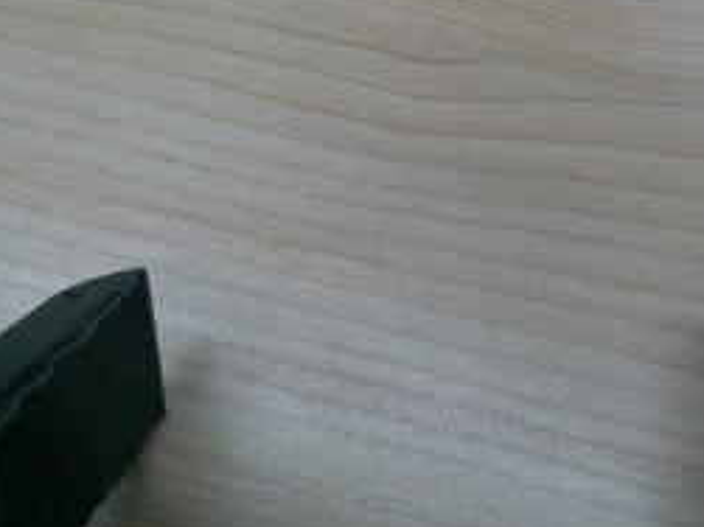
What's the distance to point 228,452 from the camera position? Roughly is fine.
9cm or so.
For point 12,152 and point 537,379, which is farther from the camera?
Looks like point 12,152.
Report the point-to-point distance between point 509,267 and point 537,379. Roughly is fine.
My estimate is 2cm.
